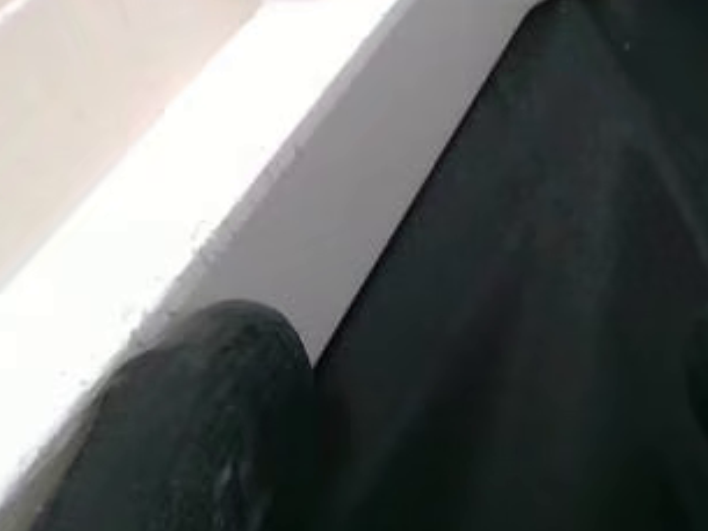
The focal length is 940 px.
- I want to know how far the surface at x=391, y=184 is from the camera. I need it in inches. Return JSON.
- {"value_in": 5.6}
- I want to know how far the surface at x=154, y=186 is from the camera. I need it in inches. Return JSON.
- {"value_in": 6.5}
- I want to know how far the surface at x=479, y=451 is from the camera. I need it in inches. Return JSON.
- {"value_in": 4.8}
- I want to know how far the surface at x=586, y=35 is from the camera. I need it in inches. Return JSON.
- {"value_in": 7.3}
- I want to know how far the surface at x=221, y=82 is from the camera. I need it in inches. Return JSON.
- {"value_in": 7.1}
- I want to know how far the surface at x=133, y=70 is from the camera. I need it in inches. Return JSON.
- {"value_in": 6.8}
